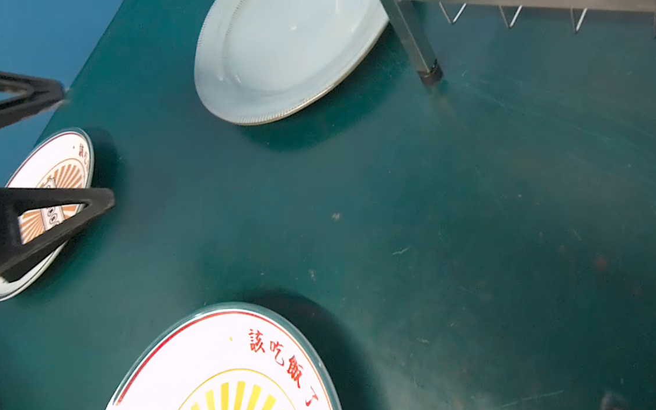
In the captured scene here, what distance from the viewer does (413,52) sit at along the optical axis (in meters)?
0.252

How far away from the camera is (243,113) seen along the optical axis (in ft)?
1.140

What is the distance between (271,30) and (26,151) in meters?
0.413

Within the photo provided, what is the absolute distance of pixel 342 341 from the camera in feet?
0.795

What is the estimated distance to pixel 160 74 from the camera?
48.8 cm

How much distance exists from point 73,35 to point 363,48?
1.623 ft

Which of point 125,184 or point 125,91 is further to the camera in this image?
point 125,91

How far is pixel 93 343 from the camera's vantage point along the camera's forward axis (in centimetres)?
37.8

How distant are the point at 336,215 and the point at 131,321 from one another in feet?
0.663

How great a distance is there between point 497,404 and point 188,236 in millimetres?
273

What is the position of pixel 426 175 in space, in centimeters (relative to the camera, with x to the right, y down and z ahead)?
(6.6, -1.8, 24.9)

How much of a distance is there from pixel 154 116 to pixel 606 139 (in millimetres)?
429

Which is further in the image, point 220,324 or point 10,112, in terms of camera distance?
point 220,324

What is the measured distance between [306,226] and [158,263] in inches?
5.98

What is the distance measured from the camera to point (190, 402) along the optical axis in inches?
11.11

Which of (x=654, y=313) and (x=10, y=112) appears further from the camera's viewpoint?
(x=10, y=112)

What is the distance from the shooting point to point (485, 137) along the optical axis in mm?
234

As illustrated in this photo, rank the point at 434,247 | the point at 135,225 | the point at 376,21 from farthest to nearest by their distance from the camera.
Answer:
1. the point at 135,225
2. the point at 376,21
3. the point at 434,247

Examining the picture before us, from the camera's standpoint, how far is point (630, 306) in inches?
6.41

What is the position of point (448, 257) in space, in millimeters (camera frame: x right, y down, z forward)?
(72, 28, 222)

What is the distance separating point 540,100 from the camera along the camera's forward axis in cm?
22.2

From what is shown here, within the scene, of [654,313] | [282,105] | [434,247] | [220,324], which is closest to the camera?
[654,313]

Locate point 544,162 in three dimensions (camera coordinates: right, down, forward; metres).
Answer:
(0.126, -0.023, 0.208)
